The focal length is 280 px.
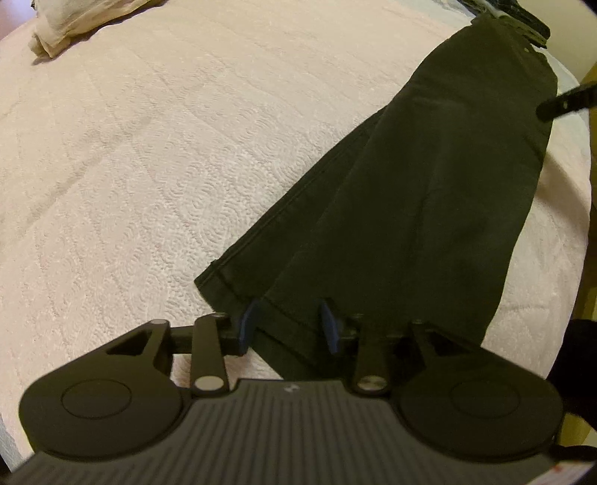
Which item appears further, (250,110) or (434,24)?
(434,24)

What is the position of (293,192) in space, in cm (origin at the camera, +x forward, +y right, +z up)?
(18.3, 0.1, 3.4)

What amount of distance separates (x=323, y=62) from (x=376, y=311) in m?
0.257

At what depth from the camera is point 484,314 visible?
14.8 cm

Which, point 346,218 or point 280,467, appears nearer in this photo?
point 280,467

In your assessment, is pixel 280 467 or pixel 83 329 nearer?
pixel 280 467

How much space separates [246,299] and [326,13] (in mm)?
421

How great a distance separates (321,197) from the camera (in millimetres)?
179

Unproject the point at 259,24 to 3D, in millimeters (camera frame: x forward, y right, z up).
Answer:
(287, -43, 294)

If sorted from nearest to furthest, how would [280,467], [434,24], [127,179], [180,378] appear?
[280,467], [180,378], [127,179], [434,24]

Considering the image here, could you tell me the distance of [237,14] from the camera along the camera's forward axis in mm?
300

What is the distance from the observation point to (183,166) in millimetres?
194

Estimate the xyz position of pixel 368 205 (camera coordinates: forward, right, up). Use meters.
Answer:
(0.171, 0.048, 0.024)

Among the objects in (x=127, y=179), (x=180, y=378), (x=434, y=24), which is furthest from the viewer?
(x=434, y=24)

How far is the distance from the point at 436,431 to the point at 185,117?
259 mm

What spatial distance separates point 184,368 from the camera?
0.136m

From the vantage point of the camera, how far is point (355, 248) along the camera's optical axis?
0.531ft

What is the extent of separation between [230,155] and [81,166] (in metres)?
0.145

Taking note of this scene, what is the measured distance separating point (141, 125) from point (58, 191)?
0.100m

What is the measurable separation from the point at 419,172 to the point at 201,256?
0.523ft

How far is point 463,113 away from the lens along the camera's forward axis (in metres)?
0.193

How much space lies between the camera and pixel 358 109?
0.749 feet

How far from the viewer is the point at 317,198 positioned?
0.179 metres
